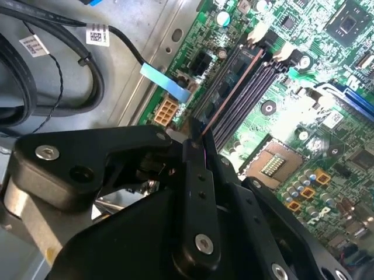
pixel column 89, row 99 → the ram at pixel column 231, row 94 length ... 10.8 cm.
pixel column 350, row 76 → pixel column 196, row 141 length ... 12.8 cm.
pixel column 242, row 28 → pixel column 156, row 155 length ... 10.3 cm.
pixel column 148, row 118 → pixel column 81, row 50 length ... 6.4 cm.
pixel column 156, row 155 vs pixel column 148, row 118 farther ... Pixel column 148, row 118.
the ram at pixel column 231, row 94 camera distance ... 16.5 cm.
